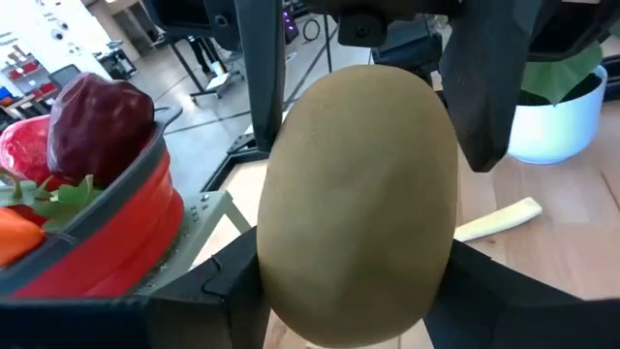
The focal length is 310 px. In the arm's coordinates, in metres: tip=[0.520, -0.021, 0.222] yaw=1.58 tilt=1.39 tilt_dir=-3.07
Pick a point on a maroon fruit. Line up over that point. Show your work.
Maroon fruit: pixel (97, 122)
Where the gripper would land: (341, 232)
Error right in the image ≈ -0.153 m
Error up in the image ≈ 0.120 m
Image right, in the arm's axes = (cos(yaw), sin(yaw)) = (cos(1.58), sin(1.58)) = (-0.009, 1.000)
Image up, in the arm's axes = (-sin(yaw), cos(yaw)) = (-1.000, -0.009)
Move = error right × image right + error up × image up = -0.153 × (-0.009, 1.000) + 0.120 × (-1.000, -0.009) = (-0.119, -0.154) m
New position = tip + move = (0.520, -0.021) + (-0.119, -0.154) = (0.401, -0.175) m
Length of the move = √((-0.119)² + (-0.154)²) = 0.195 m
Lined up to begin with (within 0.02 m)? 0.195 ≥ 0.02, so no
